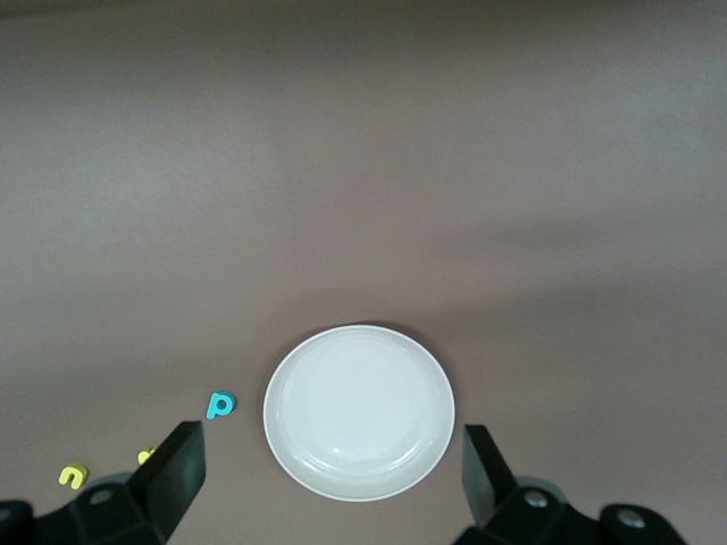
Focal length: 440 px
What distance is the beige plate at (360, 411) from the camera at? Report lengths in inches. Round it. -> 19in
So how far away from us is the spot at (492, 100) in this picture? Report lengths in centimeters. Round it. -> 42cm
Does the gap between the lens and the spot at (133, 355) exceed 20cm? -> yes
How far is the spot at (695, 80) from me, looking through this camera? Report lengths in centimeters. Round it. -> 42cm
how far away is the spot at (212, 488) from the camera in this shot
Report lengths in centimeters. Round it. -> 49cm
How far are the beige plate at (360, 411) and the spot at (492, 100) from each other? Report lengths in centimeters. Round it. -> 35cm
